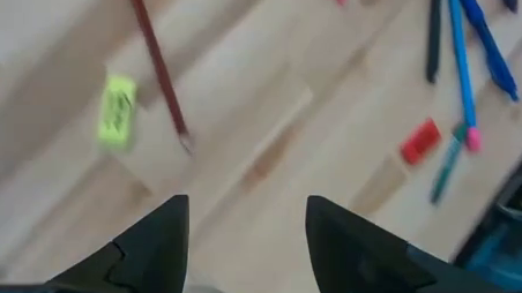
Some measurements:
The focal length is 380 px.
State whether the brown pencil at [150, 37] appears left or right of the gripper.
Left
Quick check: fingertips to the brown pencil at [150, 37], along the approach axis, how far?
0.188 metres
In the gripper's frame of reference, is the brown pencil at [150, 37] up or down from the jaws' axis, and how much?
Up 0.040 metres
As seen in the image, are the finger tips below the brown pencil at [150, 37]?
Yes
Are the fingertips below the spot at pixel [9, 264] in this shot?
No
